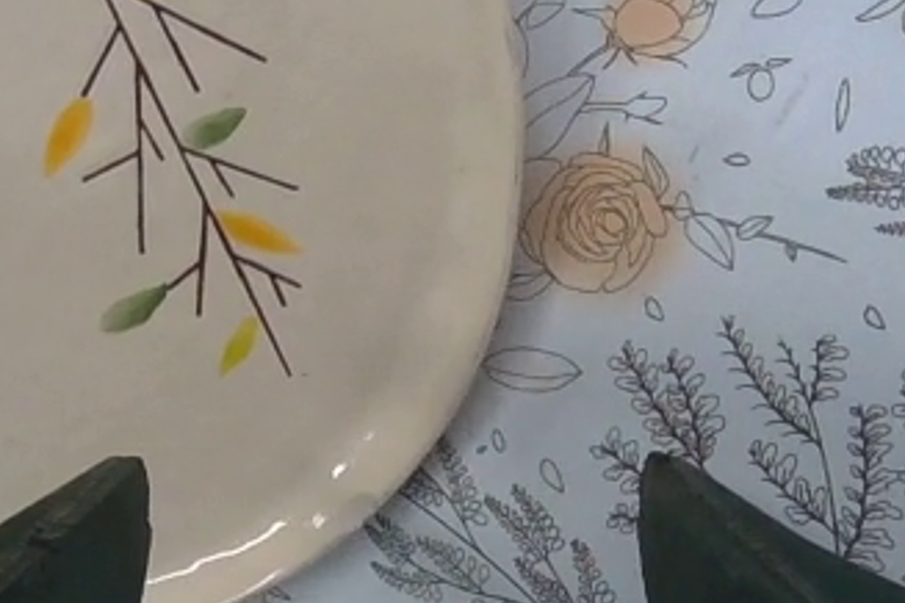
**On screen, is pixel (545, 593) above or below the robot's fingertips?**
In the image, pixel (545, 593) is below the robot's fingertips.

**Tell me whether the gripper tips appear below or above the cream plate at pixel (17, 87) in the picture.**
In the picture, the gripper tips are below the cream plate at pixel (17, 87).

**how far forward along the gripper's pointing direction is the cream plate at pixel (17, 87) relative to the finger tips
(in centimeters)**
Still 6.8cm.

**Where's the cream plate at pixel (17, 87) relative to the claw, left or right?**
Easy: left.

